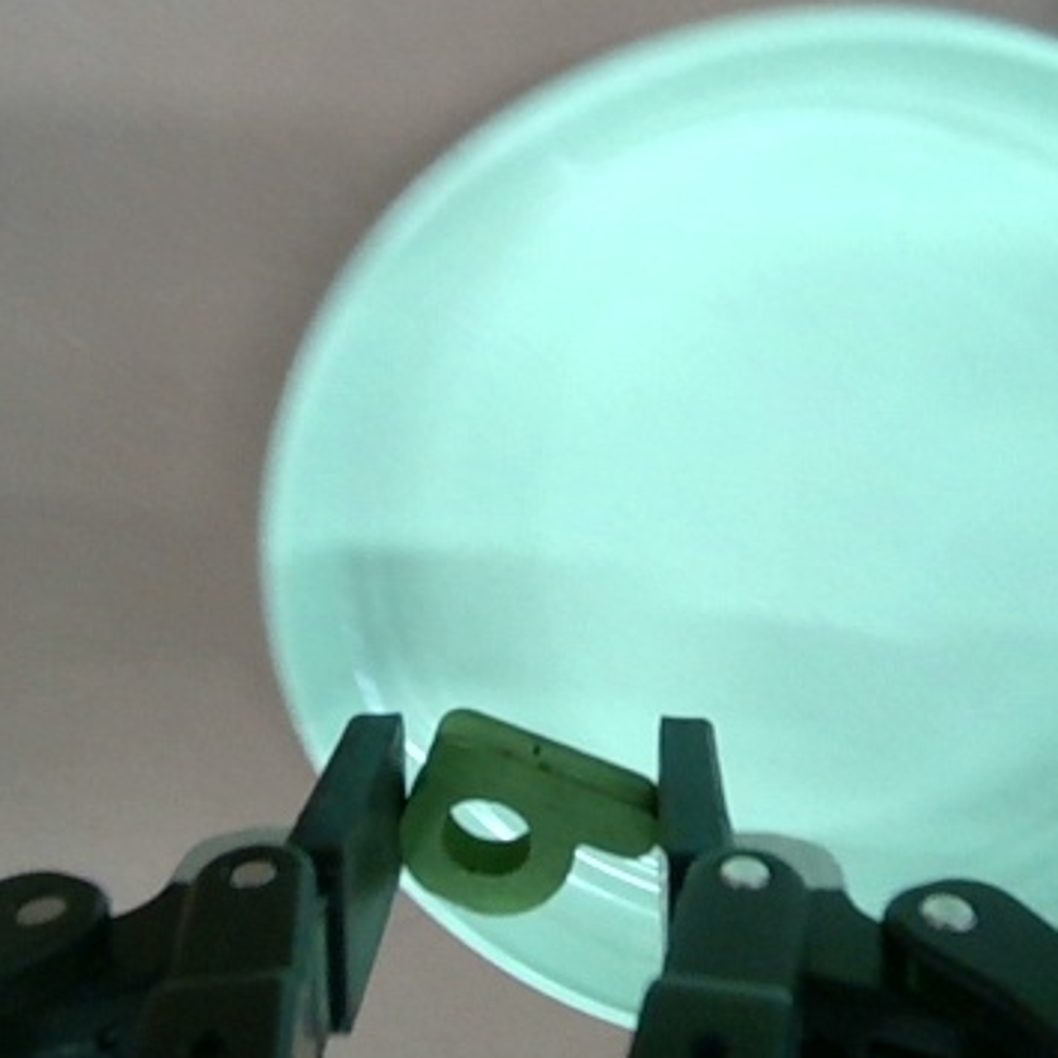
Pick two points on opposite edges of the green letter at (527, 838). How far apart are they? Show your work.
Actual size ≈ 2.3 cm
Edges: (498, 914), (562, 747)
Size in pixels = sqrt((562 - 498)^2 + (914 - 747)^2) = 179 px
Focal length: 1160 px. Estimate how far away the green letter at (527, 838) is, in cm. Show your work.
Distance = focal length * actual size / size in pixels = 1160 * 2.3 / 179 = 14.9 cm
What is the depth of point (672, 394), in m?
0.216
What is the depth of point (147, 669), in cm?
24.3
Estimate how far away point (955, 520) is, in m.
0.219
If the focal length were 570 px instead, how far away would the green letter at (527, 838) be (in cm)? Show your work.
Distance = focal length * actual size / size in pixels = 570 * 2.3 / 179 = 7.3 cm
